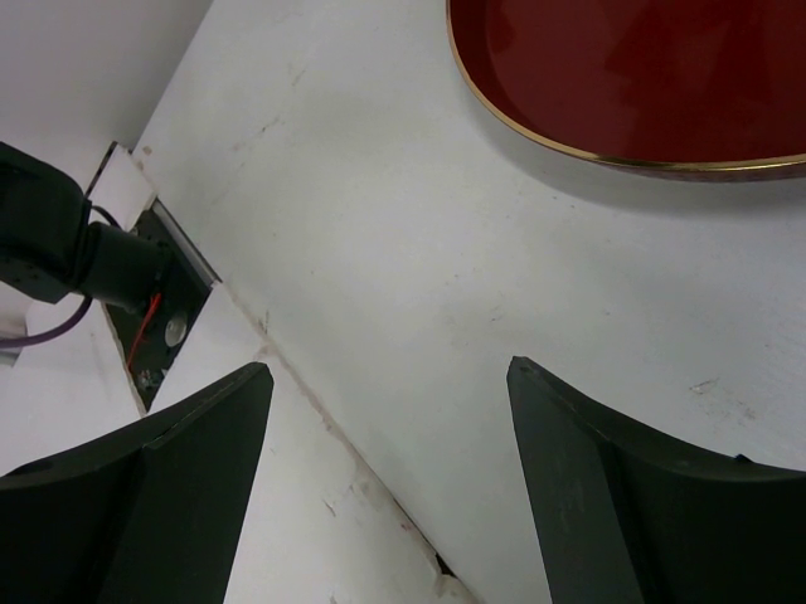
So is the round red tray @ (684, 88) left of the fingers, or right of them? right
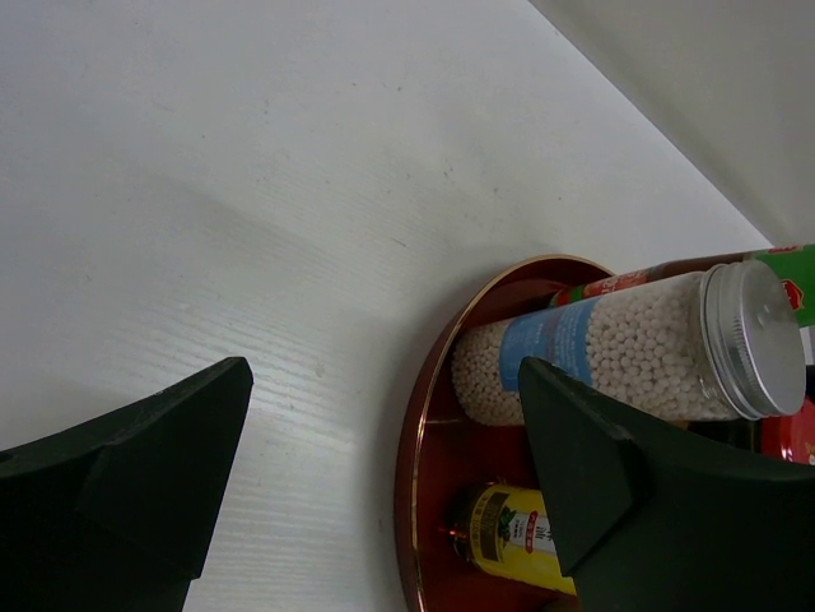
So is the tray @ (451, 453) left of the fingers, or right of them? right
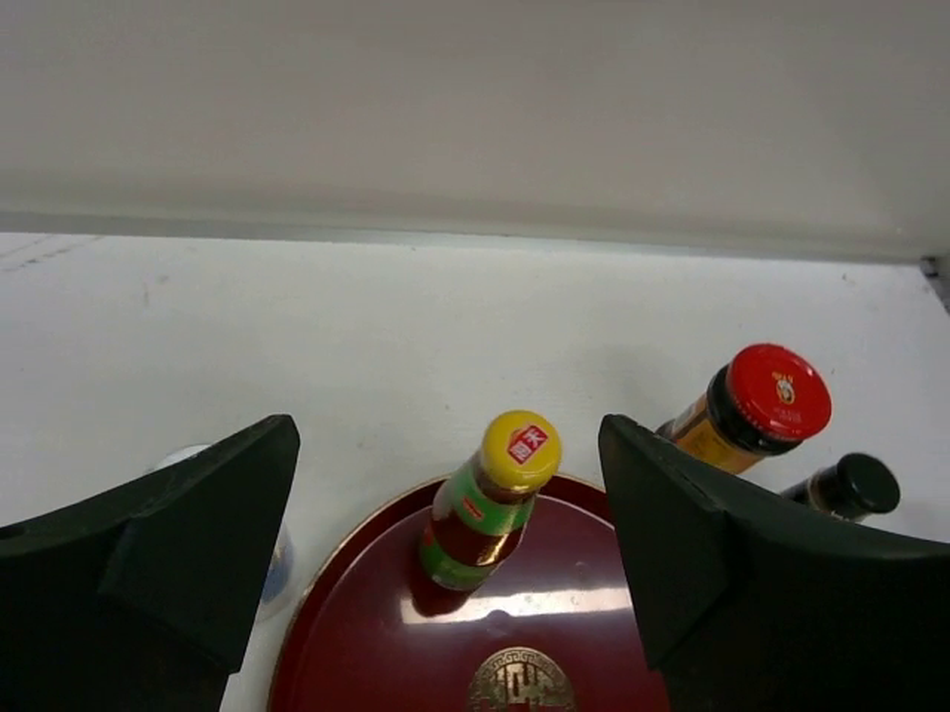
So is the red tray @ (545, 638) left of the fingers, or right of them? right
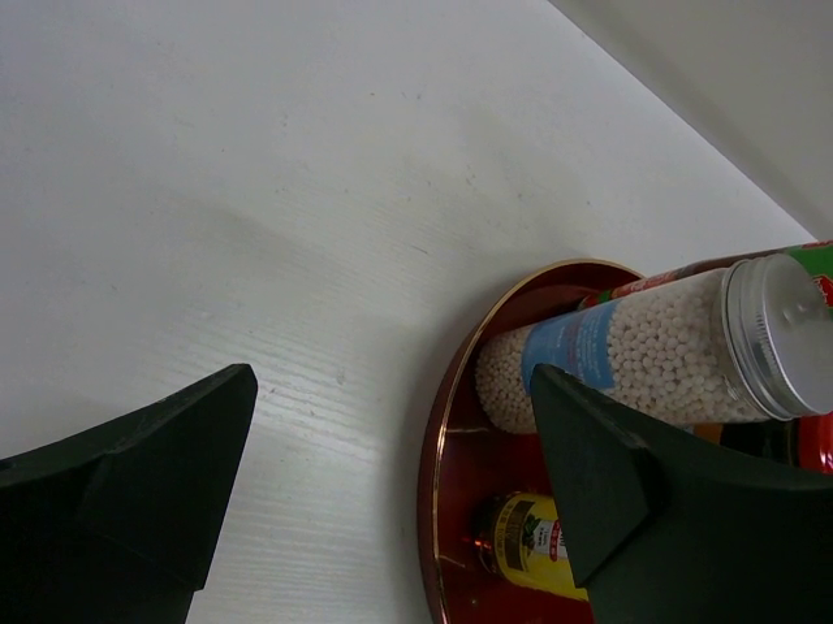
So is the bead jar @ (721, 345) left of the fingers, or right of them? right
